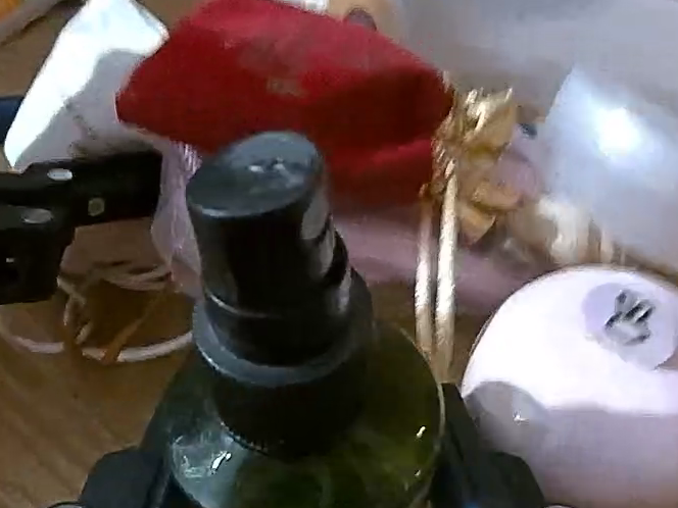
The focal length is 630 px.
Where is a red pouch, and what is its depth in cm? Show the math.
Position in the image: (251, 63)
Edge pixels: (163, 45), (432, 142)
Size in pixels = √((432 − 163)² + (142 − 45)²) = 286 px
Real size ≈ 6.7 cm
Depth = focal length × real size ÷ size in pixels = 630 × 6.7 ÷ 286 = 14.8 cm
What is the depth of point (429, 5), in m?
0.229
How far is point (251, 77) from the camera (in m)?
0.138
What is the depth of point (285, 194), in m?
0.064
